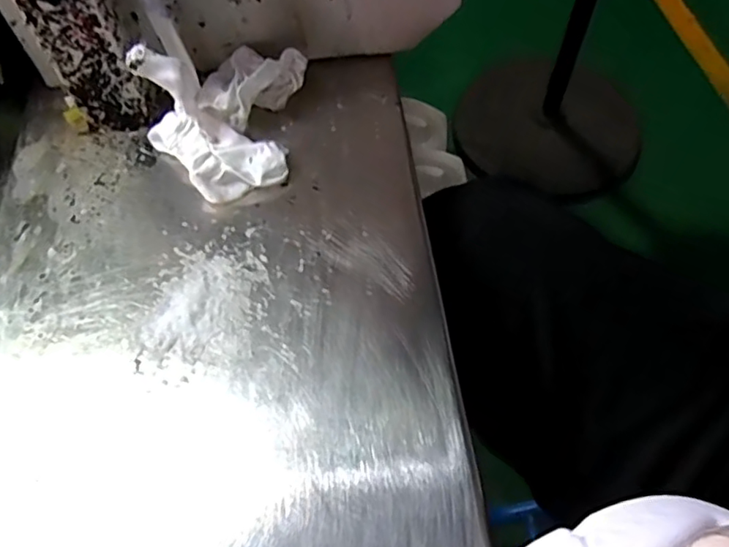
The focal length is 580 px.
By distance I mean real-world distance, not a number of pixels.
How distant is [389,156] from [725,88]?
55.60 inches

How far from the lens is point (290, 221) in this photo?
1.036 ft

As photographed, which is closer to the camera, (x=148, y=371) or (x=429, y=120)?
(x=148, y=371)

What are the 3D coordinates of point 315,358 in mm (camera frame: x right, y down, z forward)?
(-23, 40, 273)

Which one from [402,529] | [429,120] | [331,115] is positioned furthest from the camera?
[429,120]

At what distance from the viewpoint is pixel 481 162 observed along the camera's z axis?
4.124 feet

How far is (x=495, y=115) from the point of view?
122.2 centimetres

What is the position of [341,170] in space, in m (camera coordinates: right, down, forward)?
(-0.013, -0.059, 0.331)

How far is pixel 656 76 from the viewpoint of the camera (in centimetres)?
137.0

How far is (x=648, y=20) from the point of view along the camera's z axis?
1462mm

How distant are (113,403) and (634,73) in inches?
56.24

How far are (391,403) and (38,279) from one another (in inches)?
7.70

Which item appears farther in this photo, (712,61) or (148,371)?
(712,61)

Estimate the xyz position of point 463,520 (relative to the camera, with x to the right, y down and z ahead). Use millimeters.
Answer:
(40, 101, 235)

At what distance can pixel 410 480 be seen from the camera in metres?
0.244

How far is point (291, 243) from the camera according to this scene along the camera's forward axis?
30.8 cm

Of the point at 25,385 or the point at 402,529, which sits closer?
the point at 402,529

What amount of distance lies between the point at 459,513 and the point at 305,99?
0.257 meters

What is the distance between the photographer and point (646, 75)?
4.473 ft

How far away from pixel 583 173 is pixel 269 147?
3.504 ft

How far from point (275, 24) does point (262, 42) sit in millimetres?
16

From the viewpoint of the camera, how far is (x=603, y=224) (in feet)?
4.003

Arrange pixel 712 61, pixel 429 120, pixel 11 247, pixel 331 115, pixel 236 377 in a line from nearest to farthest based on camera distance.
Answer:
1. pixel 236 377
2. pixel 11 247
3. pixel 331 115
4. pixel 429 120
5. pixel 712 61
